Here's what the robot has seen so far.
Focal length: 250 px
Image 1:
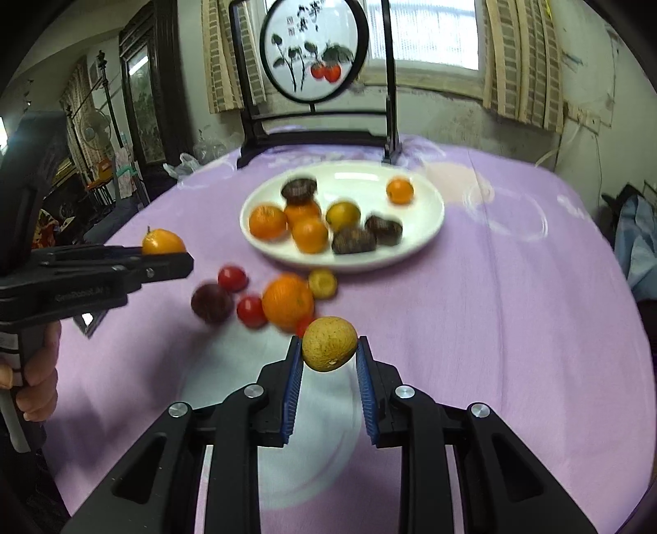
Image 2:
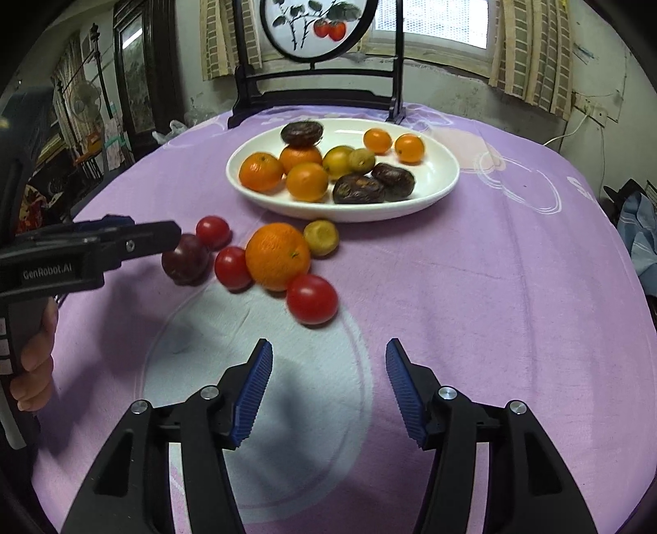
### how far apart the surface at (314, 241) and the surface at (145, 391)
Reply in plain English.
From the surface at (314, 241) to the surface at (145, 391) it is 16.2 centimeters.

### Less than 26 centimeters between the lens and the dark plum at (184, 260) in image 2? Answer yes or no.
Yes

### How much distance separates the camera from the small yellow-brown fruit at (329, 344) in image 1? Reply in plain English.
Relative to the camera, the small yellow-brown fruit at (329, 344) in image 1 sits at a depth of 11.0 centimeters.

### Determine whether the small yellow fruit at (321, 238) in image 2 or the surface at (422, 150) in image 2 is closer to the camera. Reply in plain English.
Of the surface at (422, 150) in image 2 and the small yellow fruit at (321, 238) in image 2, the one nearer the lens is the small yellow fruit at (321, 238) in image 2.

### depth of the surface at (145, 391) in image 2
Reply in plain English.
The surface at (145, 391) in image 2 lies at roughly 12.5 centimeters from the camera.

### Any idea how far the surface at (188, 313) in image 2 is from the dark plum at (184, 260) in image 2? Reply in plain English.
The Euclidean distance from the surface at (188, 313) in image 2 to the dark plum at (184, 260) in image 2 measures 3.9 centimeters.

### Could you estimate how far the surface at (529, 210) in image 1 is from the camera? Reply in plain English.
Along the camera's viewing axis, the surface at (529, 210) in image 1 is 29.7 centimeters out.

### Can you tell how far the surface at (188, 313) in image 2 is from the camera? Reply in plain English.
The depth of the surface at (188, 313) in image 2 is 16.5 centimeters.

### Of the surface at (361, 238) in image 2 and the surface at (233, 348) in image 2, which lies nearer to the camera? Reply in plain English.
Of the surface at (361, 238) in image 2 and the surface at (233, 348) in image 2, the shallower in depth is the surface at (233, 348) in image 2.

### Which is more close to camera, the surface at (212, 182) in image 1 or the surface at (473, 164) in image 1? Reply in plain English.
Of the surface at (212, 182) in image 1 and the surface at (473, 164) in image 1, the shallower in depth is the surface at (473, 164) in image 1.

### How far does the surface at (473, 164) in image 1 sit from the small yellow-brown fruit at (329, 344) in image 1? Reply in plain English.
distance from the small yellow-brown fruit at (329, 344) in image 1 to the surface at (473, 164) in image 1 is roughly 48.9 centimeters

